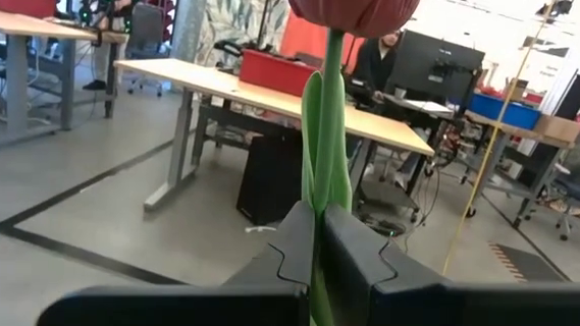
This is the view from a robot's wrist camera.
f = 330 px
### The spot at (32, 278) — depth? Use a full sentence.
In camera coordinates, the spot at (32, 278) has a depth of 1.408 m.

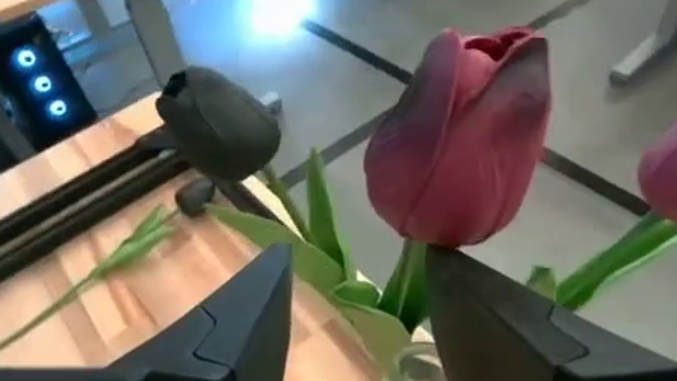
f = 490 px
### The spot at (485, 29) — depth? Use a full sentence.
In camera coordinates, the spot at (485, 29) has a depth of 2.282 m.

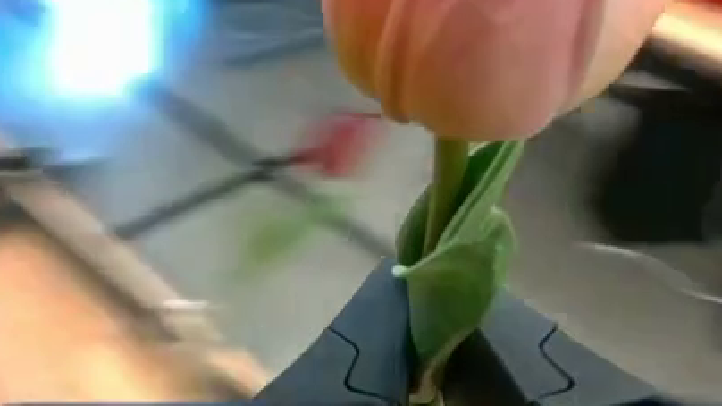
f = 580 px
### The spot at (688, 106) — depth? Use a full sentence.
In camera coordinates, the spot at (688, 106) has a depth of 1.926 m.

